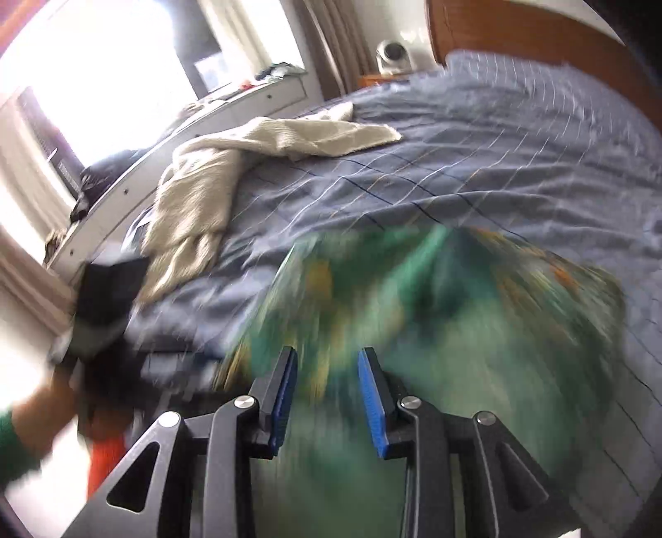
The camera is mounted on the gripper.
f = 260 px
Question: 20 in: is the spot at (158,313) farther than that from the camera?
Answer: no

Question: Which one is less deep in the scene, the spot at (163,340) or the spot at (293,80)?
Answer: the spot at (163,340)

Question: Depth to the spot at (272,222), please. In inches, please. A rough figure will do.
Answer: approx. 15 in

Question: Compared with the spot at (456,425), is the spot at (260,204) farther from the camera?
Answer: yes

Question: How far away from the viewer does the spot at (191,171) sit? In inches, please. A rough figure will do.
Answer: approx. 18 in

